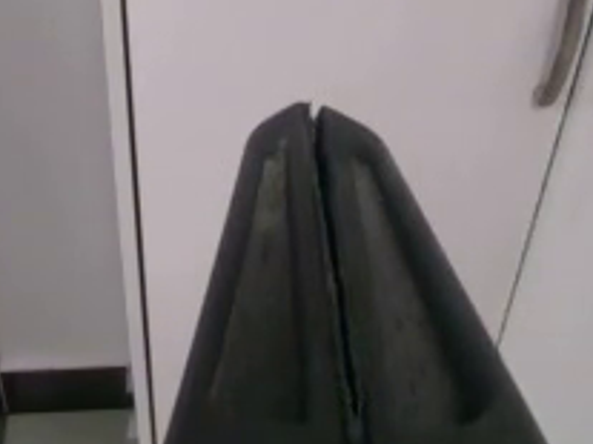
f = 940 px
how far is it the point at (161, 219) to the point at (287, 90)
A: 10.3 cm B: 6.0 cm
A
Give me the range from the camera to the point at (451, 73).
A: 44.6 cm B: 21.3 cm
A
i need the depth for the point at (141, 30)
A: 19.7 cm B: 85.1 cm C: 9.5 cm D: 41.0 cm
D
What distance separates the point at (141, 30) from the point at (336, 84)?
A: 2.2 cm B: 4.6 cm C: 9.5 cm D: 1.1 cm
C
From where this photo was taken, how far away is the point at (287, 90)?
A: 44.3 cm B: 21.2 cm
A
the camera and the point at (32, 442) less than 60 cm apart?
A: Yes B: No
B
